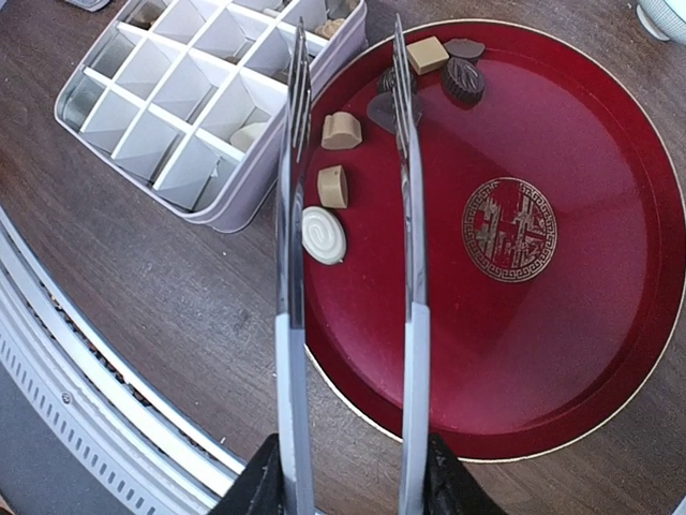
the chocolate at column 463, row 81 fingertip range:
22.8 cm.
the white divided box at column 179, row 74 fingertip range:
24.0 cm.
the white swirl at column 323, row 230 fingertip range:
14.7 cm.
the red plate at column 539, row 356 fingertip range:
18.3 cm.
